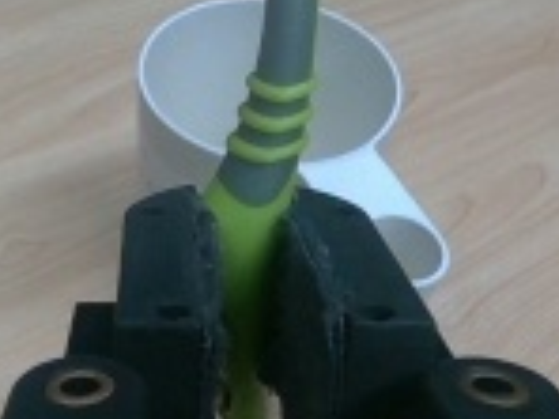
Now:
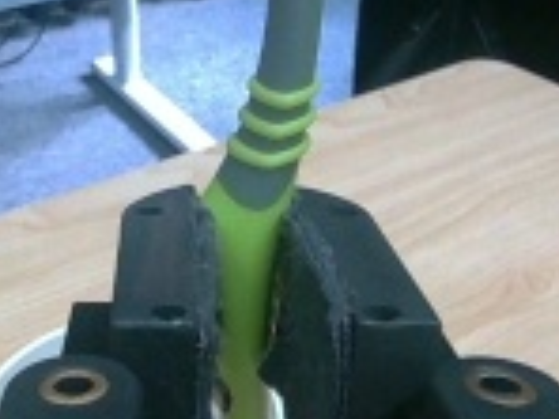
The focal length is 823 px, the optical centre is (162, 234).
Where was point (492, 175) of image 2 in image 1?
out of view
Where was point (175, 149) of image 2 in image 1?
out of view
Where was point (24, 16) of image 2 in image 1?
out of view
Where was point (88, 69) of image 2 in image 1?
out of view
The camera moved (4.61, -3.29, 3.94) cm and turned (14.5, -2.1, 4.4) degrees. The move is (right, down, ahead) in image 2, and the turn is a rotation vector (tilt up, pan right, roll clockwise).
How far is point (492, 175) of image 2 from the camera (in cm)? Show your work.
In image 1: out of view, so can't triangulate
Depth by eye ≈ 46.1 cm
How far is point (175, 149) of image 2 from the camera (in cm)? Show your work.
In image 1: out of view, so can't triangulate
Depth by eye ≈ 165.3 cm
